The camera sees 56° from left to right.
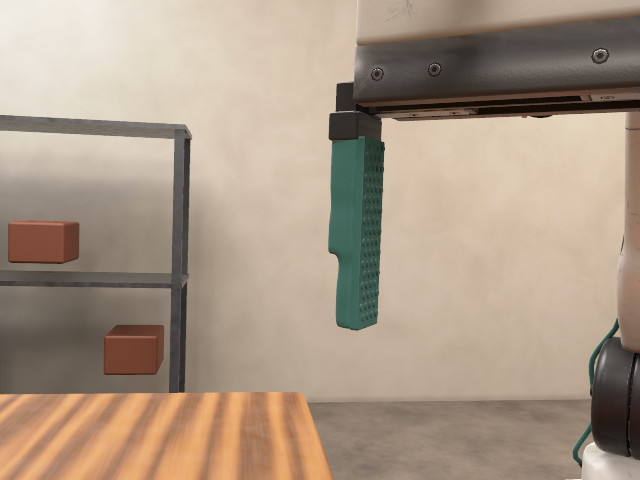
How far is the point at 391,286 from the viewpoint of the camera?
150.47 inches

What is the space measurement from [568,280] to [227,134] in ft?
7.92

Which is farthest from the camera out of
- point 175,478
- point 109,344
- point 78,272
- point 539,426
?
point 539,426

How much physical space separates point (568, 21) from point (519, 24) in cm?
1.4

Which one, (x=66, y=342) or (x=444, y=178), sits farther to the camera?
(x=444, y=178)

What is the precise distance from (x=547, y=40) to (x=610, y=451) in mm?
601

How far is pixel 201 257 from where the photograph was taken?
364.7 cm

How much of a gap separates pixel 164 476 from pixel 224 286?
2890mm

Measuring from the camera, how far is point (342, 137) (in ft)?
0.76

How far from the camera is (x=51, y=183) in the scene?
350.5 centimetres

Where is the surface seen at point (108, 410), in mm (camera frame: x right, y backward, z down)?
(-373, -1060, 301)

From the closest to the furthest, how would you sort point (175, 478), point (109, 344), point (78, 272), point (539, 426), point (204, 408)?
point (175, 478), point (204, 408), point (109, 344), point (78, 272), point (539, 426)

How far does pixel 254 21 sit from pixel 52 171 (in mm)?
1487

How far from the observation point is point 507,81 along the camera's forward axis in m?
0.19

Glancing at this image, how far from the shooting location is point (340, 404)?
377.2cm

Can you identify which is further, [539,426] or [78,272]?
[539,426]

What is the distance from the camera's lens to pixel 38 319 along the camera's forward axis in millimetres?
3536

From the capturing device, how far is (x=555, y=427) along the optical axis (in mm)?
3489

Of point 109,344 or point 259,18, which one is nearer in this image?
point 109,344

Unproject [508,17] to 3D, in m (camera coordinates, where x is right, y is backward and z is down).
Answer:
(0.059, -0.189, -0.070)

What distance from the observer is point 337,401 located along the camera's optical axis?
381.4 cm

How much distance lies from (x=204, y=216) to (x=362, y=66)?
349.8 cm

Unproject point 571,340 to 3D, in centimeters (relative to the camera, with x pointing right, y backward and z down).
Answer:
(168.1, -401.4, 67.2)
